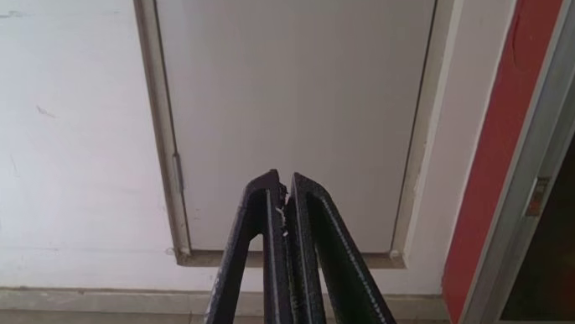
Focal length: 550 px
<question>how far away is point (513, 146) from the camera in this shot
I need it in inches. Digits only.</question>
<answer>38.0</answer>
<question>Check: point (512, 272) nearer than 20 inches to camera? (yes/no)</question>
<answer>no</answer>
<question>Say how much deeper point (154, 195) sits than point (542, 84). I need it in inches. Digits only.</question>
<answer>13.5</answer>
